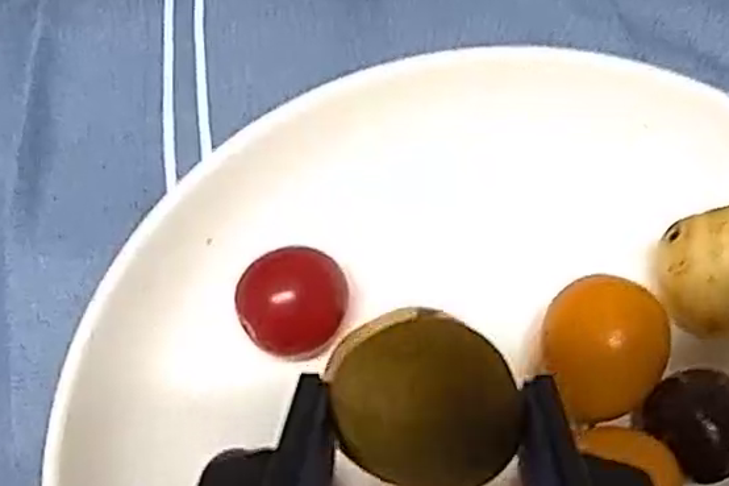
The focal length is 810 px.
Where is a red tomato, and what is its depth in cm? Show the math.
Location: (290, 297)
Opposite edges: (234, 303), (349, 303)
Span in pixels = 349 - 234 = 115 px
Real span ~ 3.1 cm
Depth = focal length * real span / span in pixels = 810 * 3.1 / 115 = 21.8 cm
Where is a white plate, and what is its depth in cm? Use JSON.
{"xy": [490, 132], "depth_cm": 25.0}
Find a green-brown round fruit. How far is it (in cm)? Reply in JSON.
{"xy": [423, 399], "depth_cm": 10.7}
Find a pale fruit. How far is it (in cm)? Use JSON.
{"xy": [721, 268], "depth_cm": 20.8}
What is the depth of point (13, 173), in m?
0.264
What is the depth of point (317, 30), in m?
0.307
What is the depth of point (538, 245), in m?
0.244
